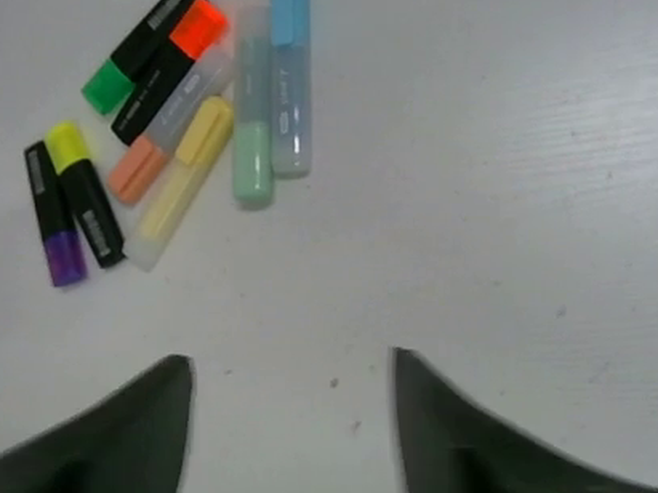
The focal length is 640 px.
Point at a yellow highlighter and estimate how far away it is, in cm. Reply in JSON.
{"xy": [208, 132], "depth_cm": 38.5}
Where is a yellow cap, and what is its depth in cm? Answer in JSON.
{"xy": [66, 148], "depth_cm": 42.9}
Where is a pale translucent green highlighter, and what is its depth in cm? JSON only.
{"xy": [252, 143], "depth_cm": 37.3}
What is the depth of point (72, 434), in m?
0.096
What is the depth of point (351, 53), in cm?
36.6
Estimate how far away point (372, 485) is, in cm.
35.5
